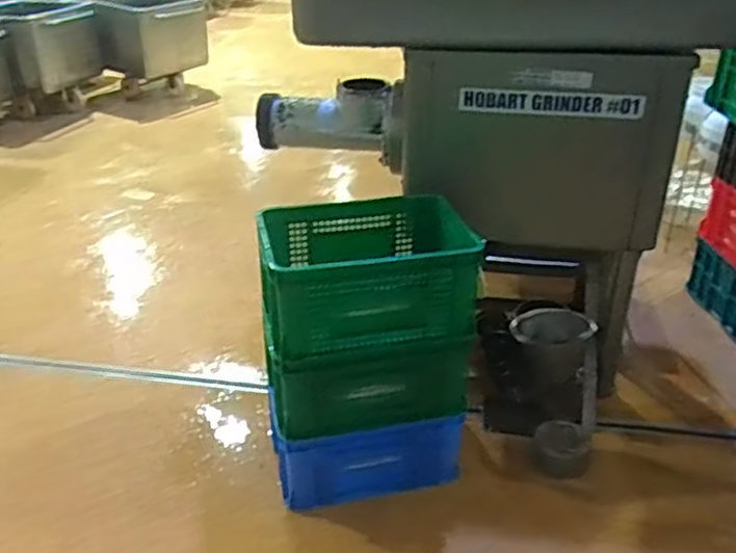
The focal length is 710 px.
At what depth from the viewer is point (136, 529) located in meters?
1.80

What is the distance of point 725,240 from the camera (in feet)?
7.38

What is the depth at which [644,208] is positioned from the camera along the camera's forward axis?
1.89m

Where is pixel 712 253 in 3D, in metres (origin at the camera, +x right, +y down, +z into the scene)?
(1.119, -0.076, 2.302)

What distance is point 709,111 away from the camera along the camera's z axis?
92.78 inches

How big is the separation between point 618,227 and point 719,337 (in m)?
0.67

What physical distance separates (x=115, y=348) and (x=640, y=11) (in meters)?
2.00

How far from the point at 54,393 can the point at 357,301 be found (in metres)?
1.17

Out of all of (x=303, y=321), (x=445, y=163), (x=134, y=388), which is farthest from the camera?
(x=134, y=388)

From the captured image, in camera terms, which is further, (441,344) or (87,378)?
(87,378)

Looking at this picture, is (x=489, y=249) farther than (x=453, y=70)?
Yes

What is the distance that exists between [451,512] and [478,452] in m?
0.18

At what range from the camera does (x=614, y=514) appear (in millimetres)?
1891

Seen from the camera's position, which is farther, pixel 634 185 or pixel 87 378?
pixel 87 378

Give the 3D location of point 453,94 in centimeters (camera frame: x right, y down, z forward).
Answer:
(22.4, -47.7, 185.4)

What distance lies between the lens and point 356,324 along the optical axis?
1.66 meters

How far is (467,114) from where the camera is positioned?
1888mm

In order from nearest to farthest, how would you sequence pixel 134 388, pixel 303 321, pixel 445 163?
1. pixel 303 321
2. pixel 445 163
3. pixel 134 388

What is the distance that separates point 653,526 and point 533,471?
0.33m

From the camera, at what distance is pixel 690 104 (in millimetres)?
2442

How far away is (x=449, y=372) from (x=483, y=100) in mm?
708

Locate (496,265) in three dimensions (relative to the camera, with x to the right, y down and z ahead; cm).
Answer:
(42.7, -3.6, 235.9)

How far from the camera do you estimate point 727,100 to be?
215.8 centimetres
